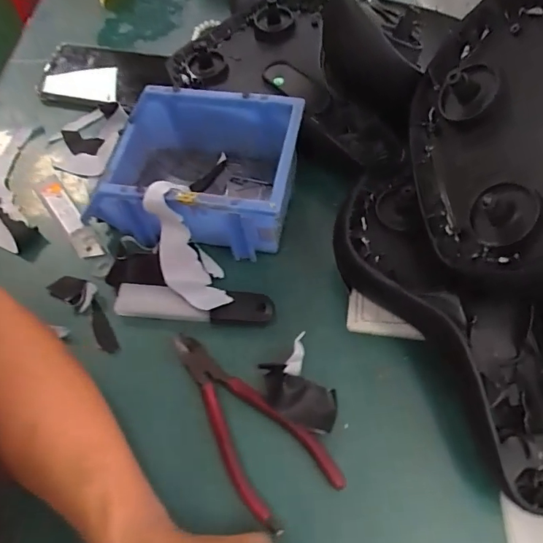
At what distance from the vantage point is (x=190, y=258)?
375mm

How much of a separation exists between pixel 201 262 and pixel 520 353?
9.54 inches

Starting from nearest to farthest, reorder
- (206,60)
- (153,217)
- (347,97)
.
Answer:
(153,217), (347,97), (206,60)

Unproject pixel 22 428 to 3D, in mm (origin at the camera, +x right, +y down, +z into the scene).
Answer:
(-156, 98, 283)

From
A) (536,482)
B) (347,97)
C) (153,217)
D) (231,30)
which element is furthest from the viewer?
(231,30)

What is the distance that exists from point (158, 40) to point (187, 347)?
1.331ft

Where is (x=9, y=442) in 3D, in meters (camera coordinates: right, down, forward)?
(-0.164, 0.107, 0.284)

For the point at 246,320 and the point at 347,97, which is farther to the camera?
the point at 347,97

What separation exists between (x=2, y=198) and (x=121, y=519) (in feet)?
1.09

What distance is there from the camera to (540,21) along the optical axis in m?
0.27

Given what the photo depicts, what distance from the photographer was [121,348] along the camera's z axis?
365mm

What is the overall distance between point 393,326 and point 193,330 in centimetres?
15.8

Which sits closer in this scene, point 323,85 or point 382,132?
point 382,132

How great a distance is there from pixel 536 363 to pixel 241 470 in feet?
0.67

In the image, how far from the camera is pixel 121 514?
0.26 metres

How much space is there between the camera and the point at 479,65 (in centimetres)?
29.7

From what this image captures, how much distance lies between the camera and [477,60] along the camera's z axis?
0.30 meters

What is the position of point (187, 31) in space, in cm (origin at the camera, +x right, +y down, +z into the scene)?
(-10.1, -28.9, 54.4)

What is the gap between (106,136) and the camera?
1.547 ft

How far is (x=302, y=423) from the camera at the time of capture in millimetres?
308

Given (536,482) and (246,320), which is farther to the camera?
(246,320)

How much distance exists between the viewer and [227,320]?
1.176 ft

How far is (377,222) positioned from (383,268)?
0.04 meters
